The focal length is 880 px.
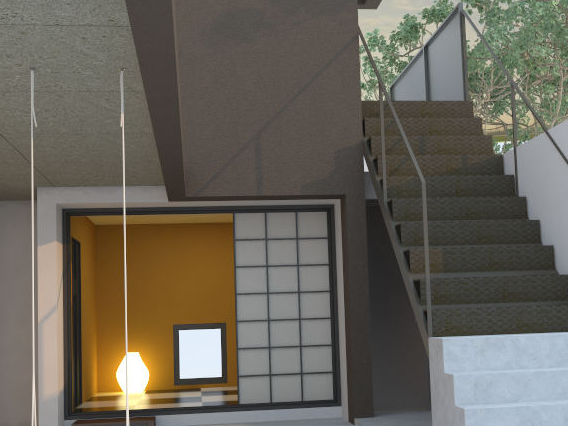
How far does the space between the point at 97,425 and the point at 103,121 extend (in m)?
3.67

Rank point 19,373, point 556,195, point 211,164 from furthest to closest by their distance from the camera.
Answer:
point 19,373
point 211,164
point 556,195

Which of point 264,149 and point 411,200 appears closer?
point 411,200

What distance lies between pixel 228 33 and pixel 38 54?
13.2ft

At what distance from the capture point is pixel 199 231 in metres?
11.2

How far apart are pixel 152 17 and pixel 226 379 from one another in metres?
8.29

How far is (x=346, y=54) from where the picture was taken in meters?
8.05

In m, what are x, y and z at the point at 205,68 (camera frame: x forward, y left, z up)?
(7.90, 0.69, 1.28)

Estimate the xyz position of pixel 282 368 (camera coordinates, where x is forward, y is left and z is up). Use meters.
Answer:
(8.42, 0.01, -1.49)

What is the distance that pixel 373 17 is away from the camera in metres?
20.8

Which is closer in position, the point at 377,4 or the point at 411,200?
the point at 411,200

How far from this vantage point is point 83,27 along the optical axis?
3.74 m

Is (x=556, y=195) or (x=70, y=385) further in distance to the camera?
(x=70, y=385)

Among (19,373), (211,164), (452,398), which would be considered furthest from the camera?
(19,373)

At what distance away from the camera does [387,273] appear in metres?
8.27

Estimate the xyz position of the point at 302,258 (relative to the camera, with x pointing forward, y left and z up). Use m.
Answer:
(8.56, -0.18, -0.44)

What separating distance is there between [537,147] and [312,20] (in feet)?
8.01

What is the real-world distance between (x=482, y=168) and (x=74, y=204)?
3634 millimetres

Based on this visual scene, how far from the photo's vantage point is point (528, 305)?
20.2 ft

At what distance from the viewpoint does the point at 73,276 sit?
9.10 metres

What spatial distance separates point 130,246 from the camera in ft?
36.4

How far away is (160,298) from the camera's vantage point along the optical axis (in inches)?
435

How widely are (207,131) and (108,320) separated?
401 centimetres
